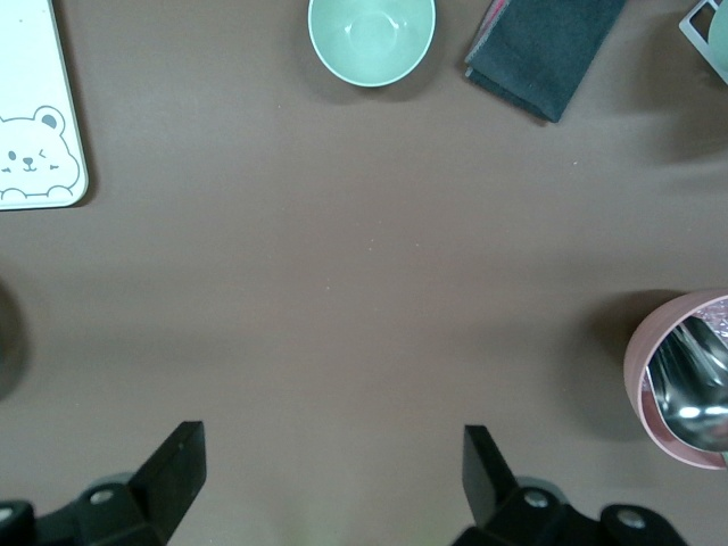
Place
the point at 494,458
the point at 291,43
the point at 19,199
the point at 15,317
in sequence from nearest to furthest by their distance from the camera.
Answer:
the point at 494,458 < the point at 291,43 < the point at 19,199 < the point at 15,317

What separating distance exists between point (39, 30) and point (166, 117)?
6.23 inches

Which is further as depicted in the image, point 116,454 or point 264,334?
point 116,454

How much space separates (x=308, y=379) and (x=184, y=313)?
173 mm

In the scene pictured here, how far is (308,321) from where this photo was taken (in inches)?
21.05

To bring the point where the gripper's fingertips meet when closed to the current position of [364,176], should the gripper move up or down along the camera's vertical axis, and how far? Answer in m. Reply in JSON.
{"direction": "up", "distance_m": 0.169}

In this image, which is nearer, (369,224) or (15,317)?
(369,224)

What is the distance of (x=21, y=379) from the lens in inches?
22.51

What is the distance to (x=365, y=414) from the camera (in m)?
0.560

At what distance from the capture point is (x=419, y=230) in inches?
19.81

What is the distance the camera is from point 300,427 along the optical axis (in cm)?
56.9

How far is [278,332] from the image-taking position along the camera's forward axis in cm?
54.0

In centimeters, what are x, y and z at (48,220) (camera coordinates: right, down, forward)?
(-38.1, -6.5, 52.1)

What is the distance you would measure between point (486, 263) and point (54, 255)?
0.519m

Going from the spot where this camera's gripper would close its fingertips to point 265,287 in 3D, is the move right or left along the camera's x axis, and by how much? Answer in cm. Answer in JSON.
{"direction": "left", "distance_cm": 11.0}

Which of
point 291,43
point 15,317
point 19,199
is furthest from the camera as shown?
point 15,317

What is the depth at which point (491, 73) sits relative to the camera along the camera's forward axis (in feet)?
1.445

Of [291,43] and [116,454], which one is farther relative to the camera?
[116,454]

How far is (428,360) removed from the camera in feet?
1.770

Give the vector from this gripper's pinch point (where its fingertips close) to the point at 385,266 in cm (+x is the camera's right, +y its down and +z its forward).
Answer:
(3.2, -6.9, 35.1)

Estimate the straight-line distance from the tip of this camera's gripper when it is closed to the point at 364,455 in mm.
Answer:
447

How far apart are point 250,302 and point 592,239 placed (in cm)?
40.4

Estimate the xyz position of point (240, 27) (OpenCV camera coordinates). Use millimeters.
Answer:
(-134, -261, 462)

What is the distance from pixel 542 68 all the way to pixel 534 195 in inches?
5.07

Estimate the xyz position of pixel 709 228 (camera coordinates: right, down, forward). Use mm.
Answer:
(383, -52, 488)

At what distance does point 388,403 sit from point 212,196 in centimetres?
32.9

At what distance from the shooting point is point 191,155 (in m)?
0.495
